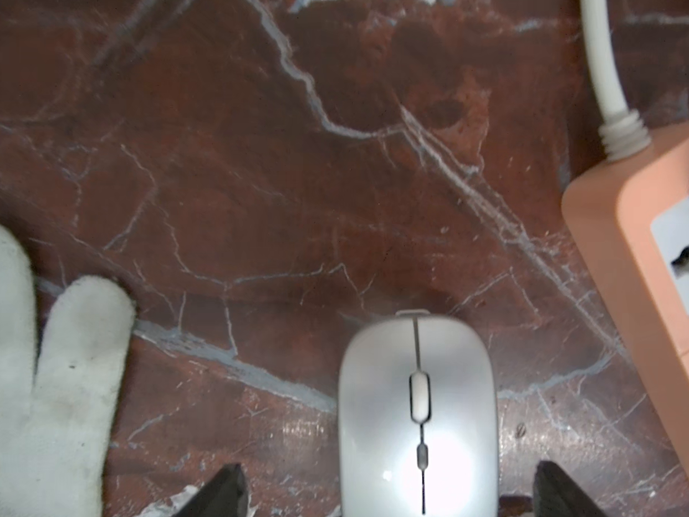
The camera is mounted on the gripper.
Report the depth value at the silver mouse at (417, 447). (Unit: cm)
Roughly 12.0 cm.
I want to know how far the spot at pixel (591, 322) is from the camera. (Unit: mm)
Roughly 135 mm.
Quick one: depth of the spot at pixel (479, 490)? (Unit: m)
Roughly 0.119 m.
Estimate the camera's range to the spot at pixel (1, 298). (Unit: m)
Roughly 0.140 m.
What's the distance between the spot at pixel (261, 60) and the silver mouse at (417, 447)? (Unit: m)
Roughly 0.132 m.
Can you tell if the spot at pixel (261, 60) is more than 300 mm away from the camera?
No.
